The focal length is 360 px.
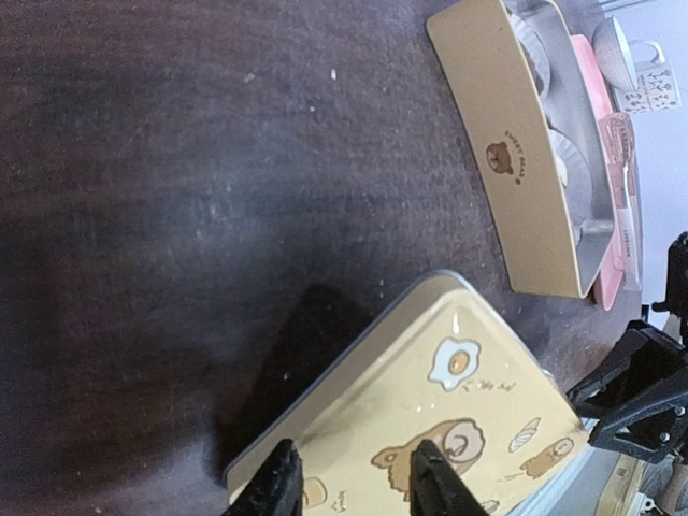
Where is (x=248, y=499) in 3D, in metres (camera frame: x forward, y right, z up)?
(0.062, -0.021, -0.047)

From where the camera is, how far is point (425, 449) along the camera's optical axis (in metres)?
0.084

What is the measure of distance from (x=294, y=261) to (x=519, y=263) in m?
0.148

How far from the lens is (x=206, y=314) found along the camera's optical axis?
11.5 cm

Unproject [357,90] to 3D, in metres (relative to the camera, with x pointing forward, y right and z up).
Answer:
(0.149, 0.002, 0.079)

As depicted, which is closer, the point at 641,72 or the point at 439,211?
the point at 439,211

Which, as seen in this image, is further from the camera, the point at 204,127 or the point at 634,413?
the point at 634,413

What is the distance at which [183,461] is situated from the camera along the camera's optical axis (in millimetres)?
108

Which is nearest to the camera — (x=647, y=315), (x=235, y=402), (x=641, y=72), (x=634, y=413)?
(x=235, y=402)

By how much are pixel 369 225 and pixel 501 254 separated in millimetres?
109

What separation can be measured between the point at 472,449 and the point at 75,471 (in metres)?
0.154

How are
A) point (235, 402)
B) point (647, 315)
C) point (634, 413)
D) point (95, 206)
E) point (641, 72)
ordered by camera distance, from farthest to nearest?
point (647, 315)
point (641, 72)
point (634, 413)
point (235, 402)
point (95, 206)

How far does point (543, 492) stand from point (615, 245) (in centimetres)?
31.4

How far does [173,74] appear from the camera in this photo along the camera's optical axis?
102 millimetres

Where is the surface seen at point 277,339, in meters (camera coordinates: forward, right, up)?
(0.131, -0.028, -0.026)

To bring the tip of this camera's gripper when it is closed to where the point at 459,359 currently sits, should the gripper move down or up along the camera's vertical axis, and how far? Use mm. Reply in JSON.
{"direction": "up", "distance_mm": 24}

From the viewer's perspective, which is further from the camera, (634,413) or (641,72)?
(641,72)

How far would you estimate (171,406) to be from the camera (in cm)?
10.7

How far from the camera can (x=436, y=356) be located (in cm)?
10.6

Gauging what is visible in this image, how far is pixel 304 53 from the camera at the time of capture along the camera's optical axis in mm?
132

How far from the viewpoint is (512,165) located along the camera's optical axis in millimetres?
182

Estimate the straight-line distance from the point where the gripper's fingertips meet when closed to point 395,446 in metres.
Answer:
0.030

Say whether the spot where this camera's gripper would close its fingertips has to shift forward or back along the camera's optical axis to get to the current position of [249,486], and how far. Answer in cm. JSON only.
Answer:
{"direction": "back", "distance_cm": 2.6}

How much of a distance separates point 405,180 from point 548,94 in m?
0.173

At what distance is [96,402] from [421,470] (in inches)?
3.97

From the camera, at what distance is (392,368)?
10.3cm

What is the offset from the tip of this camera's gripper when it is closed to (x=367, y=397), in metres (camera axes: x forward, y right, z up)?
(0.011, 0.003, 0.014)
